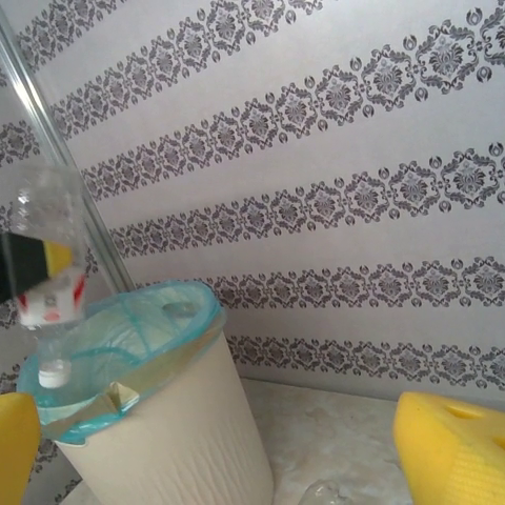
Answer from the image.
Query: Consider the round cream-white bin located at (187, 447). Is the bottle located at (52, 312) to its right or its left in the image?
A) left B) right
Result: A) left
Query: which way does the round cream-white bin located at (187, 447) move in the image to get to the bottle, up or down?
A) down B) up
Result: B) up
Query: Would moving the gripper ahead by 41 cm carry its fingertips past the bottle?
A) No B) Yes
Result: B) Yes
